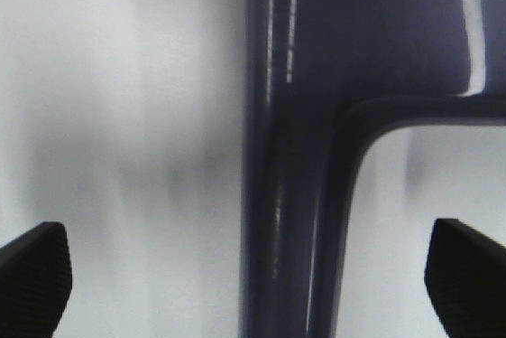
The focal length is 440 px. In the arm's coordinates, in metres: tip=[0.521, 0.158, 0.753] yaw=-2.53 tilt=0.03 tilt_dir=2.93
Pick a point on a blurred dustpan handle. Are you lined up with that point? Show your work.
Blurred dustpan handle: at (289, 210)
Spot straight below the gripper: (245, 184)
Offset right in the image ≈ 0.015 m
Offset up in the image ≈ -0.010 m
Image right, in the arm's axes = (cos(yaw), sin(yaw)) = (cos(-2.53), sin(-2.53)) = (-0.819, -0.574)
Image up, in the arm's axes = (-sin(yaw), cos(yaw)) = (0.574, -0.819)
Move = offset right * image right + offset up * image up = 0.015 * (-0.819, -0.574) + (-0.010) * (0.574, -0.819) = (-0.018, 0.000) m
New position = tip + move = (0.521, 0.158) + (-0.018, 0.000) = (0.503, 0.158) m
Length of the move = sqrt((-0.018)^2 + 0.000^2) = 0.018 m
Lined up (within 0.02 m)? 0.018 < 0.02, so yes
